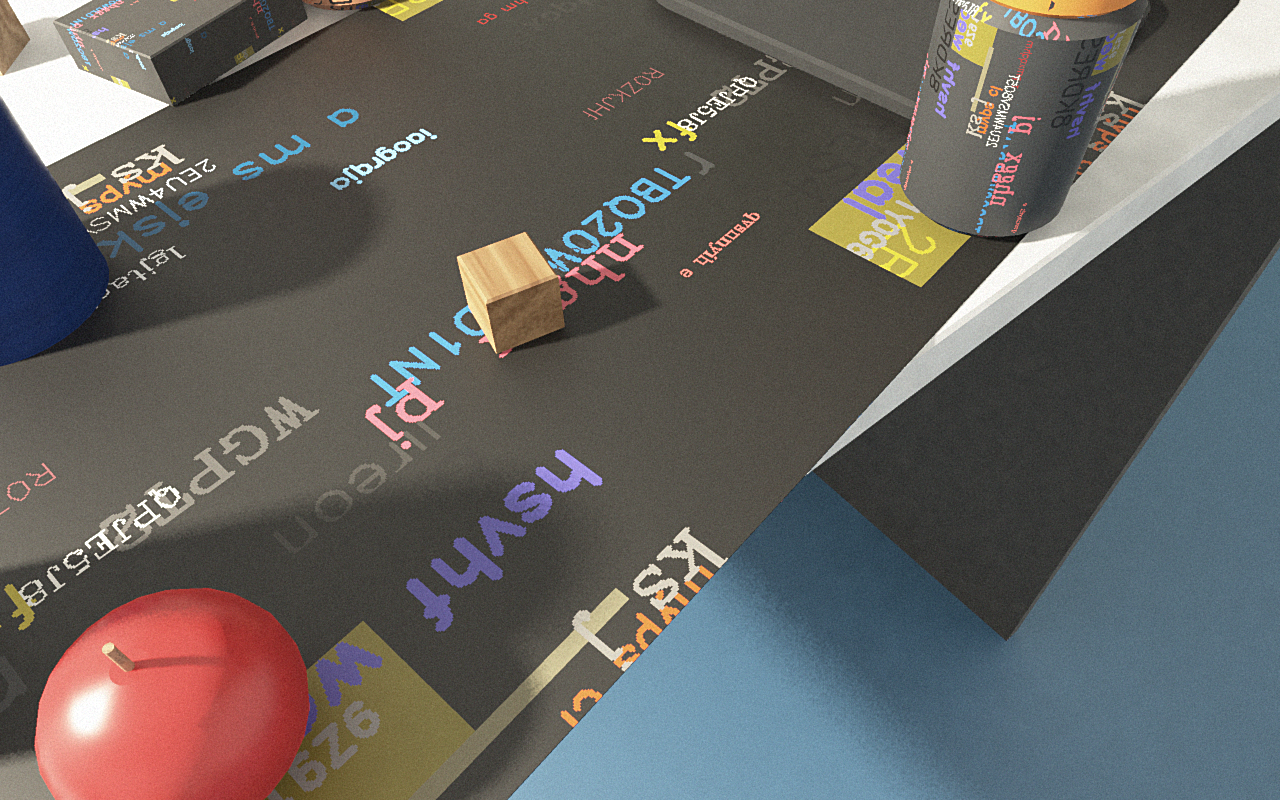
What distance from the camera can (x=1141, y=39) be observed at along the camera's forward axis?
0.464 m

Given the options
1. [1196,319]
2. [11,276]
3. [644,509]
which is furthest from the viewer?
[1196,319]

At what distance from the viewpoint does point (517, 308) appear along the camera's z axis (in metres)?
0.328

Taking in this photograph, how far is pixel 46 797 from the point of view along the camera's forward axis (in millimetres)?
245

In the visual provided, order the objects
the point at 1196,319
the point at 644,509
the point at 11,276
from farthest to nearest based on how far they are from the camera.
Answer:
the point at 1196,319
the point at 11,276
the point at 644,509

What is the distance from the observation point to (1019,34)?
303 mm

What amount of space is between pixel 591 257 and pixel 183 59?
23.6 cm

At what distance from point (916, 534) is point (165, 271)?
0.989 m

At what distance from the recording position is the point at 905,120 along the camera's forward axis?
0.426 meters

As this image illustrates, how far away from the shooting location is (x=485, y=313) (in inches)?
12.87

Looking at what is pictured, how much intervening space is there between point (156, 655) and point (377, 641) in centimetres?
7.0

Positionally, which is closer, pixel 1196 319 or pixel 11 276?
pixel 11 276

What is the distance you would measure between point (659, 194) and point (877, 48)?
14.4 cm

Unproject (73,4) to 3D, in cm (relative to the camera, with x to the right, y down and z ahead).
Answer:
(-31.7, -22.1, 51.4)

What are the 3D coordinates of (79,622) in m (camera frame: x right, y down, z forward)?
(-0.169, 0.067, 0.276)

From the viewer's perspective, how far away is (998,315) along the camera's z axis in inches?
14.50

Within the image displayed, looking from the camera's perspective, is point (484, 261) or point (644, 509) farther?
point (484, 261)

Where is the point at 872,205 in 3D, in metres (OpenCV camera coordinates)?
(0.098, -0.082, 0.389)

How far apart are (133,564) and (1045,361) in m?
0.779

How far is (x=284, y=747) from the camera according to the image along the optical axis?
0.731 feet

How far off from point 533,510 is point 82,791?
0.139 meters

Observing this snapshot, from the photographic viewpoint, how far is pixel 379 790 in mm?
244

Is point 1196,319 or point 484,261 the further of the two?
point 1196,319
